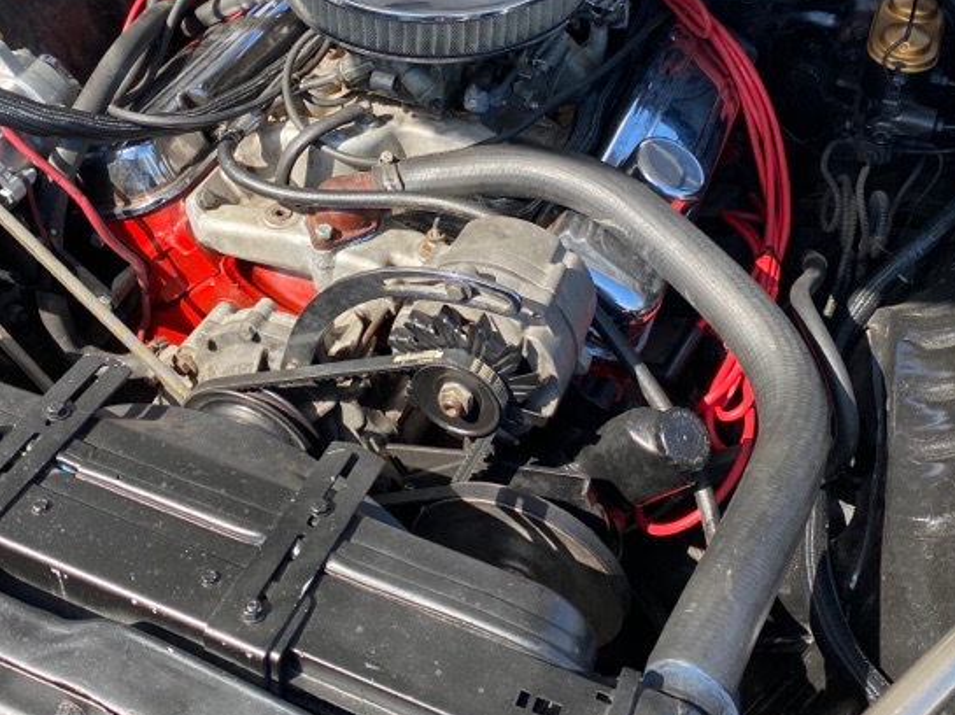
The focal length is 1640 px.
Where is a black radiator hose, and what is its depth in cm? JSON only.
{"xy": [768, 368], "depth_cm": 126.5}
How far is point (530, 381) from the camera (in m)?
1.264
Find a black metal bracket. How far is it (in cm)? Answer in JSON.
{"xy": [291, 563], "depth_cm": 108.6}
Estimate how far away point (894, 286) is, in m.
1.521
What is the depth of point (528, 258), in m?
1.306
